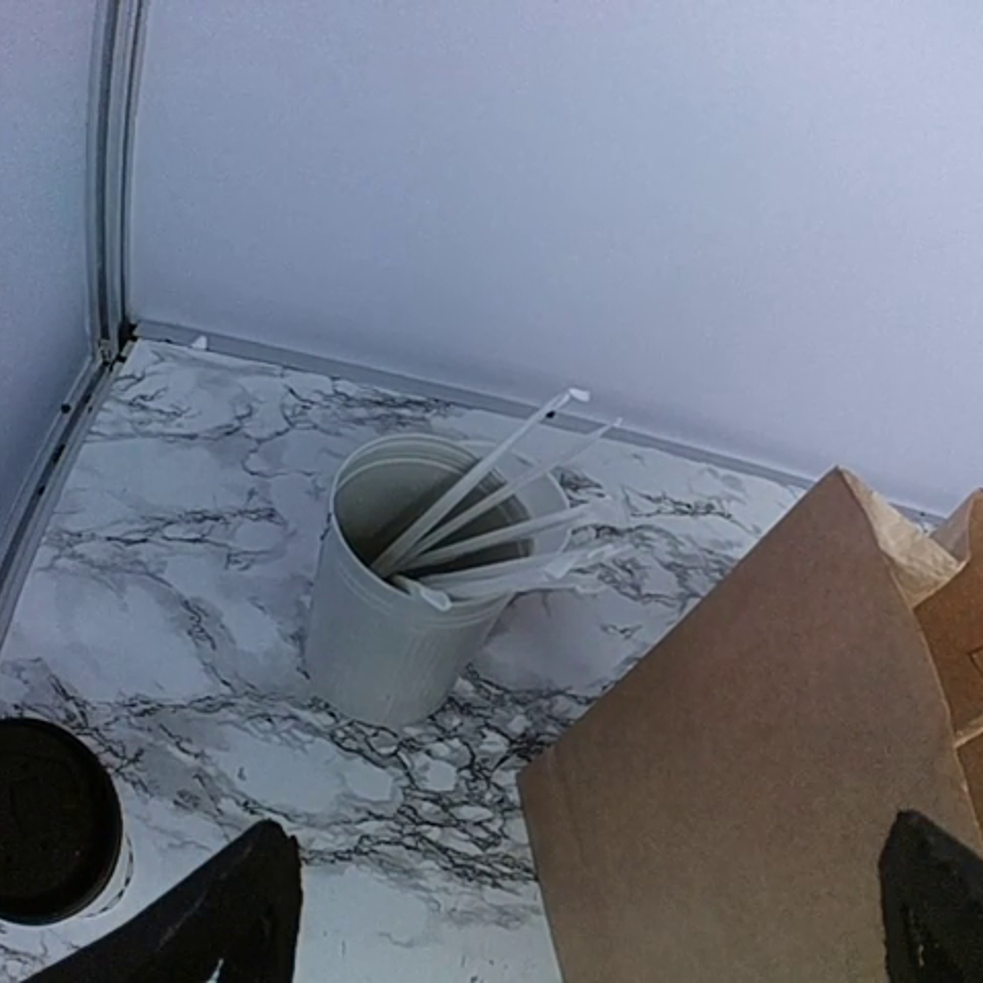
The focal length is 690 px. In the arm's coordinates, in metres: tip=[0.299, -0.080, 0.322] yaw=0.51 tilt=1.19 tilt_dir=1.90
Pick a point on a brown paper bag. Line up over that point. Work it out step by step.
Brown paper bag: pixel (713, 814)
Where the gripper would land: (357, 955)
Error right in the image ≈ 0.104 m
Error up in the image ≈ 0.049 m
Image right, in the arm's axes = (cos(yaw), sin(yaw)) = (cos(0.51), sin(0.51)) = (0.873, 0.488)
Image up, in the arm's axes = (-sin(yaw), cos(yaw)) = (-0.488, 0.873)
Move = error right × image right + error up × image up = 0.104 × (0.873, 0.488) + 0.049 × (-0.488, 0.873) = (0.067, 0.094) m
Target = tip + move = (0.299, -0.080) + (0.067, 0.094) = (0.366, 0.014) m
Distance to move = √(0.067² + 0.094²) = 0.115 m
Lined up before moving (within 0.02 m)? 0.115 ≥ 0.02, so no
